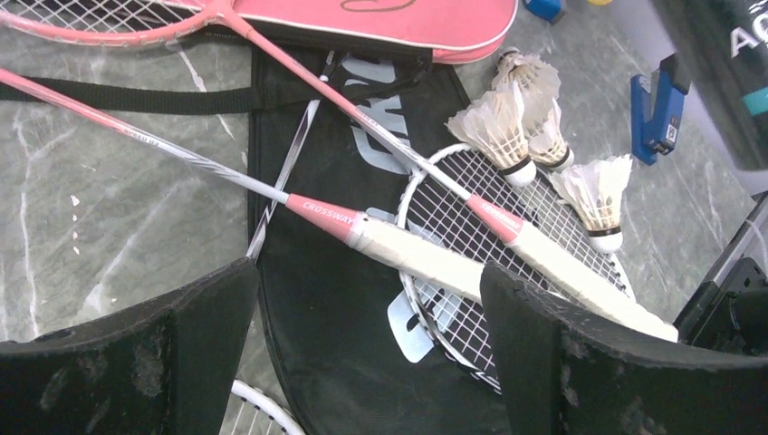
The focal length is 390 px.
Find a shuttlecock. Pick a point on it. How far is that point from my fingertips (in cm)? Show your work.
Where the fingertips would meet: at (366, 266), depth ≈ 14.9 cm
Shuttlecock: at (590, 185), depth ≈ 33.4 cm
Forward = object depth - fingertip depth = 33.4 - 14.9 = 18.5 cm
Right of the fingertips ≈ 18.5 cm
Down from the fingertips ≈ -4.7 cm
Total distance = √(forward² + right² + down²) = √(18.5² + 18.5² + (-4.7)²) = 26.6 cm
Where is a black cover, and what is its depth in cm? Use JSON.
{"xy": [359, 391], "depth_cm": 22.8}
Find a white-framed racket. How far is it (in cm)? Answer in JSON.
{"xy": [436, 217], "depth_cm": 30.3}
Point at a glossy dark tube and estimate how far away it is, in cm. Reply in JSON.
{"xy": [715, 27], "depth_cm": 23.5}
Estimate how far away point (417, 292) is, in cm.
27.2
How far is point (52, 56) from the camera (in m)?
0.249
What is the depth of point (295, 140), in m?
0.270
